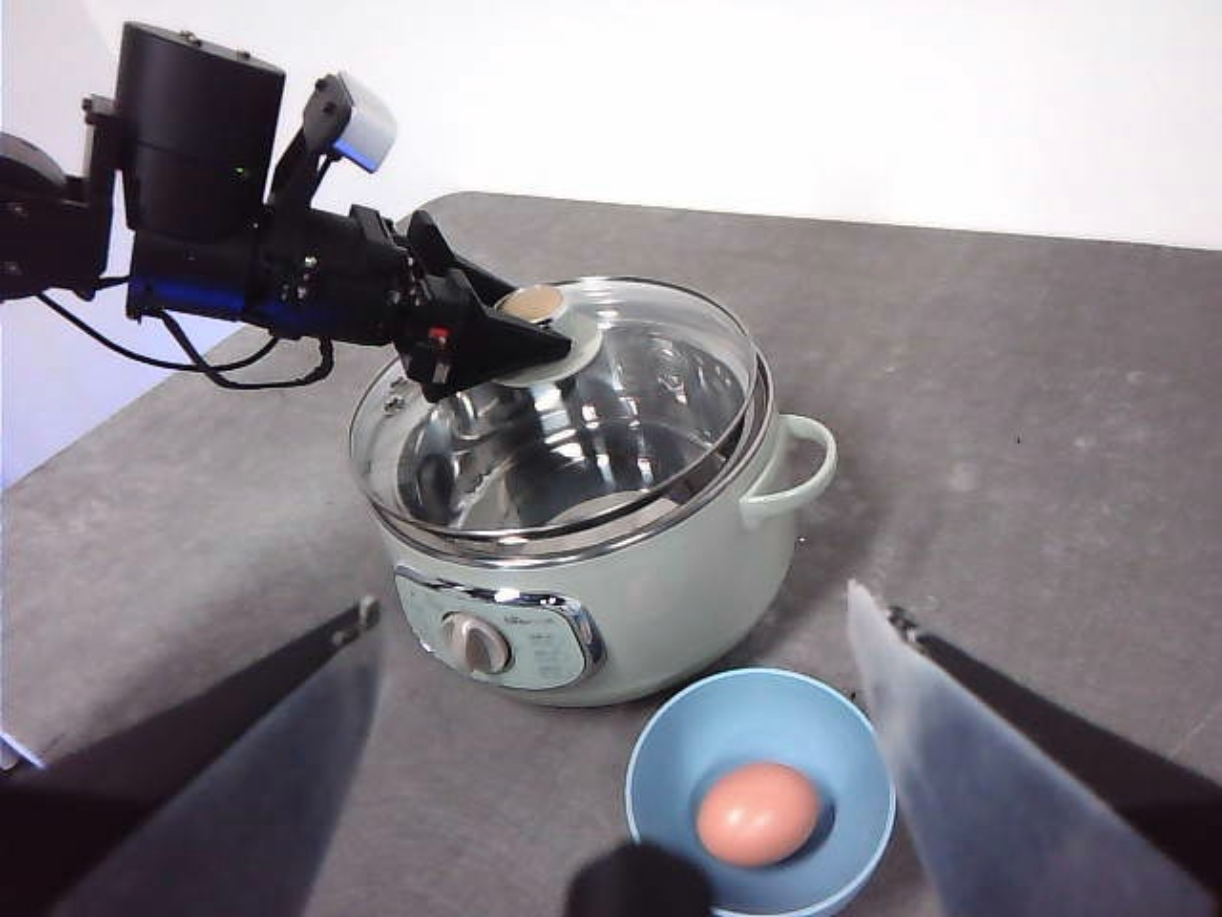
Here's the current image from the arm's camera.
[request] Horizontally in the photo, is the path from the egg to the lid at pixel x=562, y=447 to the right or to the left?
[reply] left
[request] with the lid as reference, is the egg up or down in the image
[reply] down
[request] Is the egg narrower than a width of 10 centimeters? Answer yes or no.
[reply] yes
